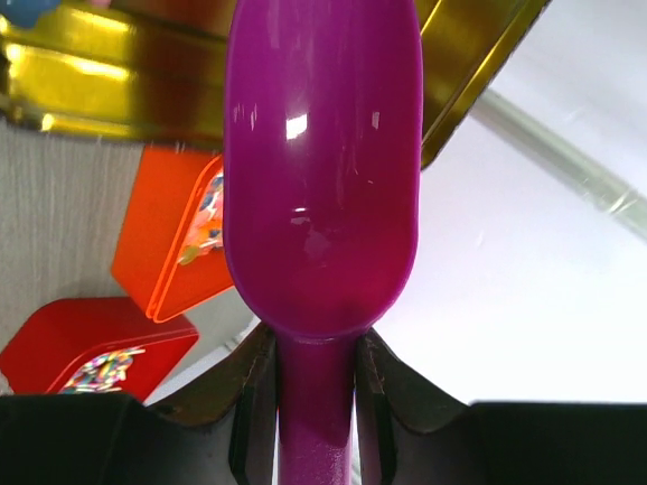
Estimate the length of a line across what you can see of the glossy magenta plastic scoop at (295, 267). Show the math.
Physical size: about 4.8 cm
Edge pixels: (229, 267), (409, 269)
Size in pixels = sqrt((409 - 229)^2 + (269 - 267)^2) = 180 px
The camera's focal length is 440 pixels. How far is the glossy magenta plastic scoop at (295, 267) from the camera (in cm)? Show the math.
Depth = focal length * physical size / size in pixels = 440 * 4.8 / 180 = 11.7 cm
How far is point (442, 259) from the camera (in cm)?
60.4
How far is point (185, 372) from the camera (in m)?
0.815
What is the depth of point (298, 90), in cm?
10.8
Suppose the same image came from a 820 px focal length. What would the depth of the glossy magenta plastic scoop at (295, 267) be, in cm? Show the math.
Depth = focal length * physical size / size in pixels = 820 * 4.8 / 180 = 21.9 cm
